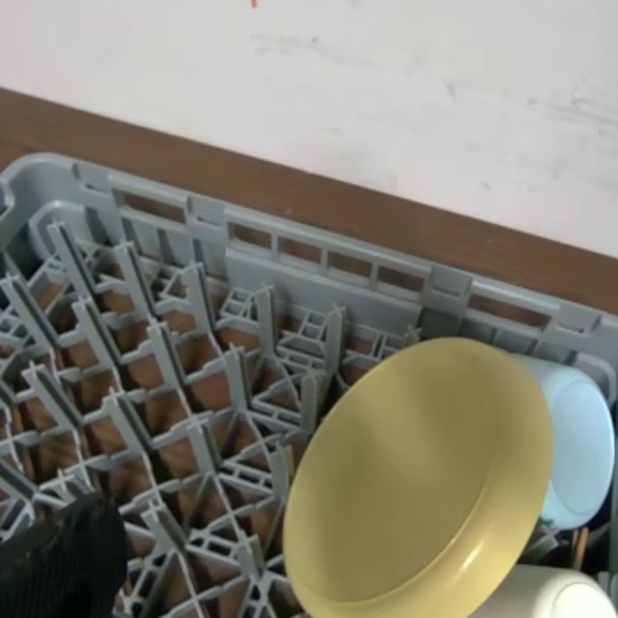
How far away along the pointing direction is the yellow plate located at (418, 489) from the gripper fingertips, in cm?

15.5 cm

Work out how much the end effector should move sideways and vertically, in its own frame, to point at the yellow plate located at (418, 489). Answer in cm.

right 2.4 cm and down 13.8 cm

